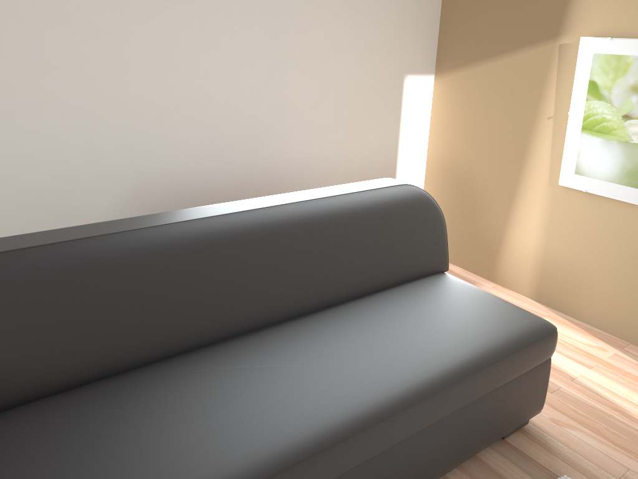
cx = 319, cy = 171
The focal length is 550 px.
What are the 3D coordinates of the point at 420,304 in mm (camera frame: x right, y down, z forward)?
(404, 531, 2190)

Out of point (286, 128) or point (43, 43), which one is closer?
point (43, 43)

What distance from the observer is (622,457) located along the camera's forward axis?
2.09 m

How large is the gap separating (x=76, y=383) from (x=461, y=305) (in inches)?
55.7

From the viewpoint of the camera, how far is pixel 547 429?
2222mm

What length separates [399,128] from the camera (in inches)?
145

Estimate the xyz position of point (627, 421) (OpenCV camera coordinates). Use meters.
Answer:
(1.29, 1.04, 2.29)

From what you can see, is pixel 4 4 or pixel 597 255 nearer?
pixel 4 4

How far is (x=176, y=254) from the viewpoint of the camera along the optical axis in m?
1.84

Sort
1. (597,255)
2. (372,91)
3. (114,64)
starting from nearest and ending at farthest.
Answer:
(114,64) → (597,255) → (372,91)

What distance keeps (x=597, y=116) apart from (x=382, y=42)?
1.30m

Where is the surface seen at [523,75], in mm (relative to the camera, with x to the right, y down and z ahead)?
(1206, -566, 3241)

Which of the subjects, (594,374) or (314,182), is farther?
(314,182)

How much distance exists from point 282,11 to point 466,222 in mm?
1847

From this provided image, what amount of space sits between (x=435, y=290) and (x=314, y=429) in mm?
1007

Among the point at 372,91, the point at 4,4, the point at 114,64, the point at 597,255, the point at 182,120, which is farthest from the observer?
the point at 372,91

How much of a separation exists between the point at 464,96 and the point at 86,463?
298cm

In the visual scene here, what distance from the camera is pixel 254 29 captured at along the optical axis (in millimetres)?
2873

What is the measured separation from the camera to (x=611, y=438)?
86.1 inches

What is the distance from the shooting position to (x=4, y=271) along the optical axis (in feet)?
5.13

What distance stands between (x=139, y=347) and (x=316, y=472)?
65 cm

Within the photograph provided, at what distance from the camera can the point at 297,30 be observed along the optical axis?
3.03 metres

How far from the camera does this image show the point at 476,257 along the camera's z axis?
3.66 metres
